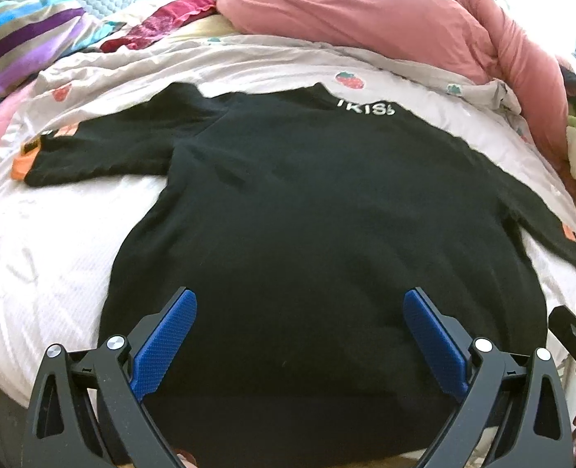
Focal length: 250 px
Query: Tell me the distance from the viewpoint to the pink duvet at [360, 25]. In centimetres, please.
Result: 39.4 centimetres
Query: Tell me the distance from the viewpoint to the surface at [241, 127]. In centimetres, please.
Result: 26.8 centimetres
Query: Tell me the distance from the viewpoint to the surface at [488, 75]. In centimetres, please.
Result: 41.6 centimetres
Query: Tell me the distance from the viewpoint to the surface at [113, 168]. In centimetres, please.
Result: 21.8 centimetres
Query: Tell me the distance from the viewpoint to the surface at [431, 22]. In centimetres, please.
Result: 34.2 centimetres
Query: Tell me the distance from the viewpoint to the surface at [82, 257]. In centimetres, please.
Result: 16.2 centimetres
